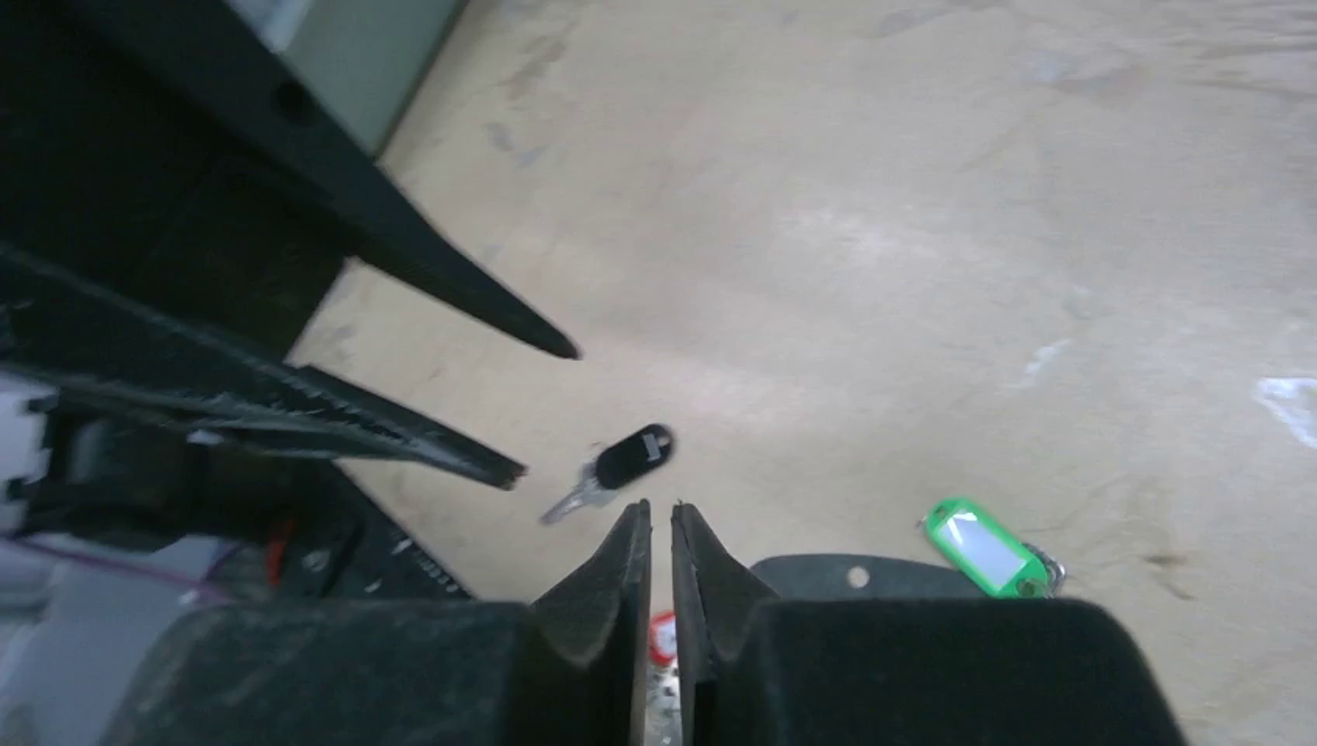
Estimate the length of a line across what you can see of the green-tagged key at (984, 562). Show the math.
Physical size ≈ 2.2 cm
Edges: (972, 580), (1007, 532)
Size in the image = √((1007 − 972)² + (580 − 532)²) = 59 px
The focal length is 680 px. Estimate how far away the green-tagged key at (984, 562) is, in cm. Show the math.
Distance from the camera = focal length × physical size / size in the image = 680 × 2.2 / 59 = 25.4 cm
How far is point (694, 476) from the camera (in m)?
0.328
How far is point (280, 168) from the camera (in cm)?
13.6
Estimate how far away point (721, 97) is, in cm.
38.3
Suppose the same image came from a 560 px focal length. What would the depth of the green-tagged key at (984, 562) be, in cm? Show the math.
Distance from the camera = focal length × physical size / size in the image = 560 × 2.2 / 59 = 20.9 cm
